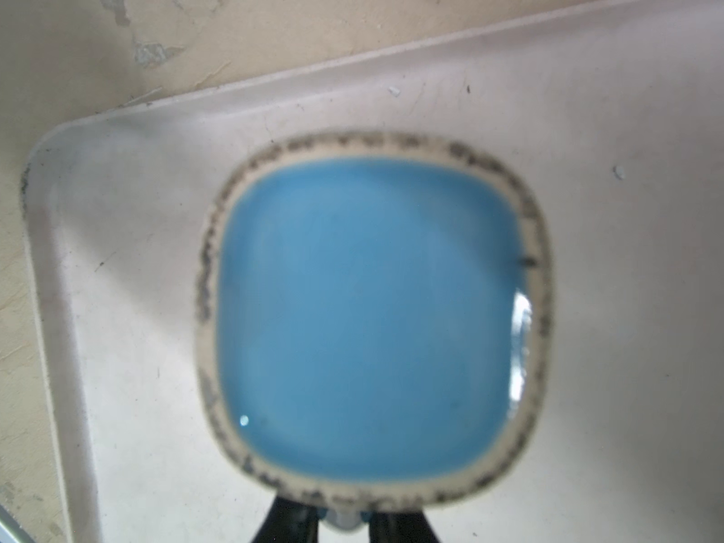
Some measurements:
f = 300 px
Tell me the distance from the camera to pixel (119, 117).
141mm
Give me the direct distance from pixel (701, 350) to pixel (545, 163).
103mm
Depth of pixel (88, 114) from the viewer?
156mm
the depth at pixel (701, 350)?
145mm
Please verify whether the lens is less than 70mm from pixel (545, 163). (yes/no)
no
camera to pixel (692, 418) distance pls
147mm
